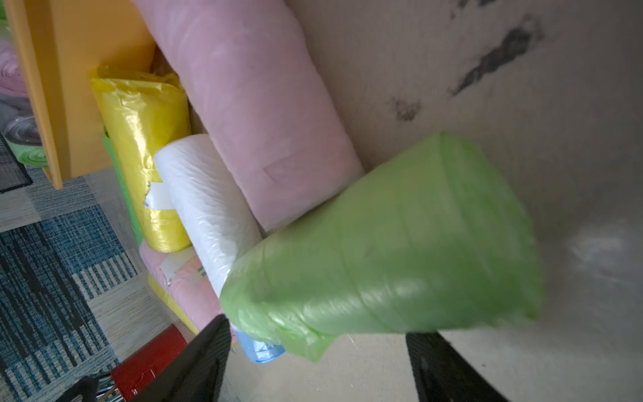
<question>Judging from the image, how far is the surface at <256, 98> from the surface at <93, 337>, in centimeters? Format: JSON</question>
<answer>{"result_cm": 76.2}</answer>
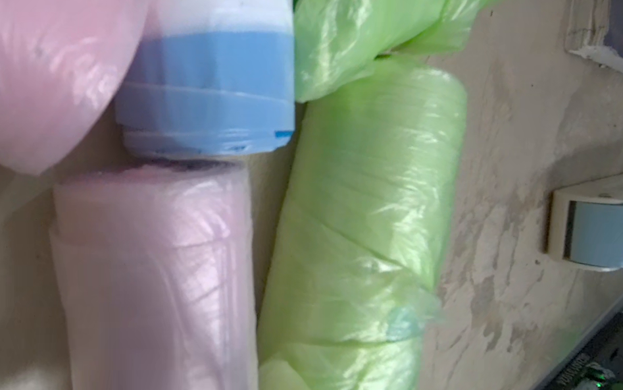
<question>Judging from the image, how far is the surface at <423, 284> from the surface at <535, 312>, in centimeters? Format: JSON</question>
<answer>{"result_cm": 21.9}</answer>
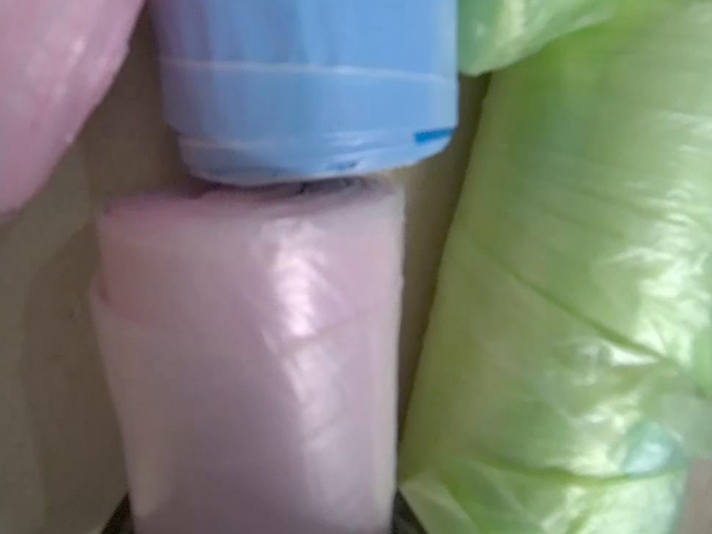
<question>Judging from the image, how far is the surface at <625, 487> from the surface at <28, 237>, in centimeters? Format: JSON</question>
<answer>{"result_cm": 11.1}</answer>
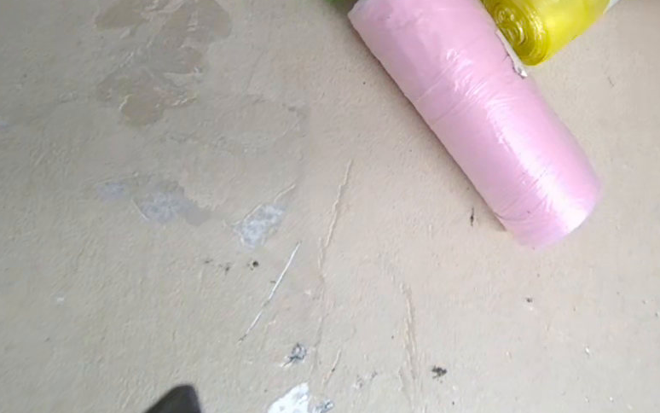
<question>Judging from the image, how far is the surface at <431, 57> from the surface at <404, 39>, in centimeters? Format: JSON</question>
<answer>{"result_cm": 1.3}</answer>
